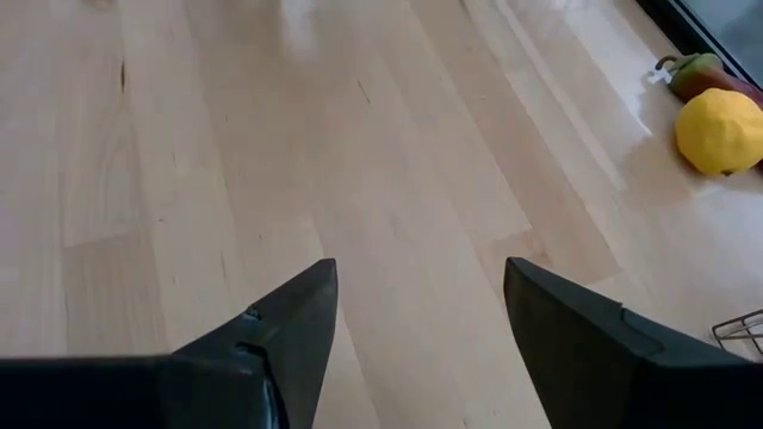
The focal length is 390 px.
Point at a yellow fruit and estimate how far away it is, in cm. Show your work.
Location: (719, 123)
Edge pixels: (718, 89), (718, 173)
Size in the image = 173 - 89 = 84 px
Physical size: about 6.4 cm
Distance from the camera = focal length * physical size / size in the image = 390 * 6.4 / 84 = 29.7 cm
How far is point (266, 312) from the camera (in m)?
0.074
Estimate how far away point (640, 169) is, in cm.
29.9
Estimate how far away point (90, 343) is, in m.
0.200
